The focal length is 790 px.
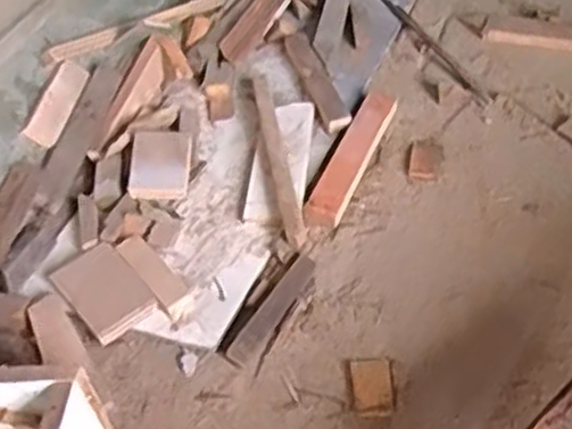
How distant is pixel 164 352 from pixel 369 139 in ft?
1.047

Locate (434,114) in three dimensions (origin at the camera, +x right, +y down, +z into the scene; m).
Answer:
(0.168, -0.113, 0.883)

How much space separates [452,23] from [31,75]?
1.661 ft

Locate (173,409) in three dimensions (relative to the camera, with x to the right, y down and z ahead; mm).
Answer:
(-94, 164, 674)

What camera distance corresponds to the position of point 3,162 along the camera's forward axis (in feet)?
2.688

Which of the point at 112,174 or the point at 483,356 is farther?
the point at 112,174

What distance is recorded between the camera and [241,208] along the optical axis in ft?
2.669

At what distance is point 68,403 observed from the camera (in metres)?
0.573

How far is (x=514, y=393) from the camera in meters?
0.634

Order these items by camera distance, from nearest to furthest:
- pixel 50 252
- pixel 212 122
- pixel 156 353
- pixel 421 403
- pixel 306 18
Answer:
1. pixel 421 403
2. pixel 156 353
3. pixel 50 252
4. pixel 212 122
5. pixel 306 18

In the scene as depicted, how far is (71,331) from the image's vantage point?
2.383 feet

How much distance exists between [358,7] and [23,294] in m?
0.540

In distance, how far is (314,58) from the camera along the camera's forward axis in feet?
3.123

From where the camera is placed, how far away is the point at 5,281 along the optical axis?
0.770 m

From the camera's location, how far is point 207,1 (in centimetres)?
103.2

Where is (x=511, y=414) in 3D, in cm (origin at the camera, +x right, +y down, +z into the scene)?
(18.2, 16.2, 62.2)

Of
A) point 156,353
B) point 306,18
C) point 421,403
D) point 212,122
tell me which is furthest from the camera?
point 306,18

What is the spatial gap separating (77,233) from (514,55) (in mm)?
539

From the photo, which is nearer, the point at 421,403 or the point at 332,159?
the point at 421,403

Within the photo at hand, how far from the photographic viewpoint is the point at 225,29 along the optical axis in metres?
1.007

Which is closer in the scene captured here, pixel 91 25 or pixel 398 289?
pixel 398 289

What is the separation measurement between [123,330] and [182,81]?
34.2cm

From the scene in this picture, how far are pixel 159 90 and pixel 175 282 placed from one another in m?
0.283
